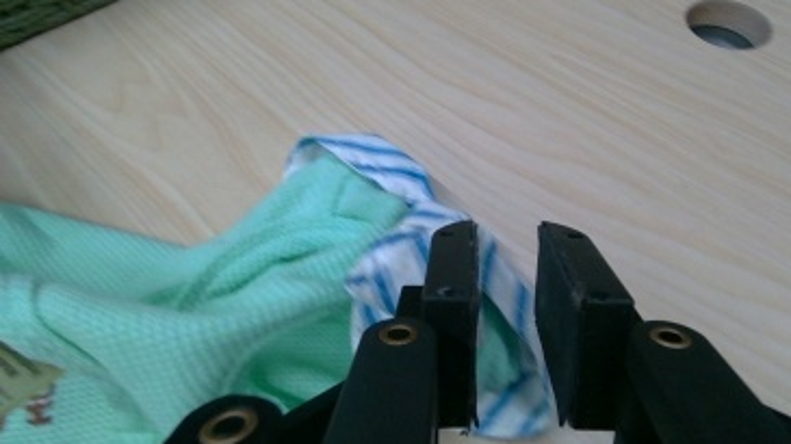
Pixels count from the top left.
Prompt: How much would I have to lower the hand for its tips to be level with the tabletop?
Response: To bring its tips level with the tabletop, the hand must descend 76 mm.

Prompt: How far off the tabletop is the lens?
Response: The lens's height over the tabletop is 175 mm.

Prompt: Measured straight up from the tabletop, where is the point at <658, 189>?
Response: Measured up from the tabletop, the point at <658, 189> is at 0 mm.

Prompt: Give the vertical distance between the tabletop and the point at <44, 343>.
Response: Relative to the tabletop, the height of the point at <44, 343> is 20 mm.

